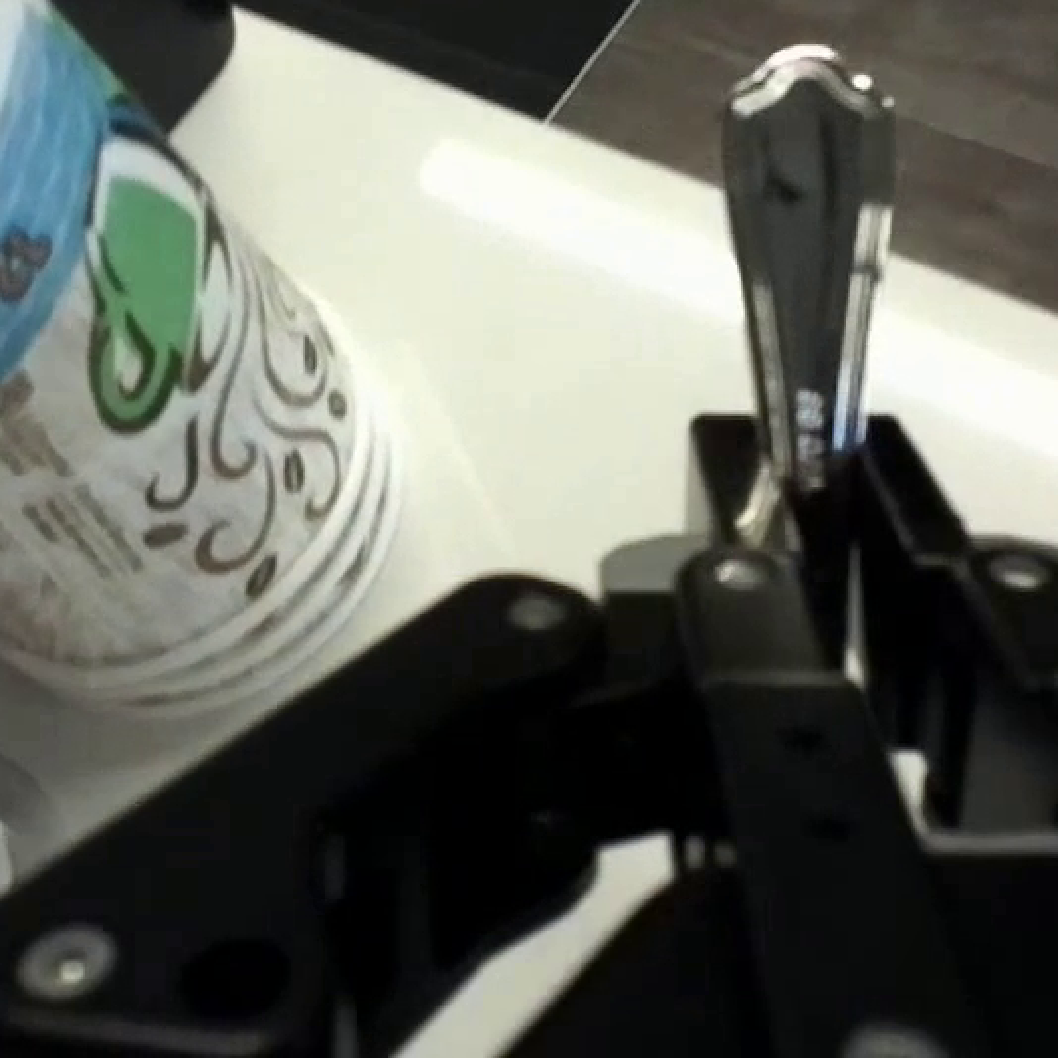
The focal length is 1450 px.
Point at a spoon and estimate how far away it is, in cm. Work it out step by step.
Pixel: (811, 205)
Edges: (809, 44), (809, 498)
Size in the image = 498 - 44 = 454 px
Actual size ≈ 5.1 cm
Distance from the camera = focal length × actual size / size in the image = 1450 × 5.1 / 454 = 16.3 cm
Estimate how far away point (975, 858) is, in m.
0.095
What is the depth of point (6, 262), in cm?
18.9
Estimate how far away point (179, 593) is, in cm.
24.1
